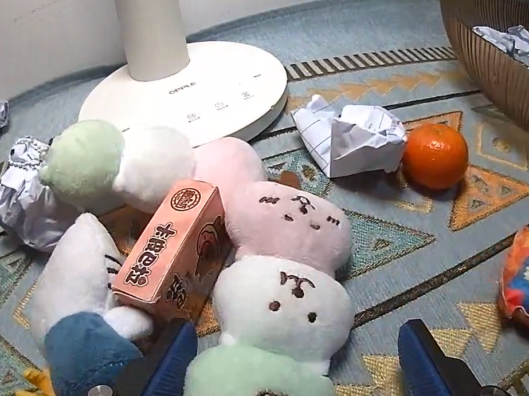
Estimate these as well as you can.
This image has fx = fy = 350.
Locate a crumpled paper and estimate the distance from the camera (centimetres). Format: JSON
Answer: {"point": [357, 134], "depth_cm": 17}
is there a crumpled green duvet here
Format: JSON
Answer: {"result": false}
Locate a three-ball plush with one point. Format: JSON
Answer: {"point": [276, 343]}
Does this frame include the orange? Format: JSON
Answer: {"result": true}
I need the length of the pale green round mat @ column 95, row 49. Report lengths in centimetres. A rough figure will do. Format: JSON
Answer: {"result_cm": null}
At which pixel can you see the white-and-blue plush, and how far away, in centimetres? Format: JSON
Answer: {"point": [86, 301], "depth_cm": 11}
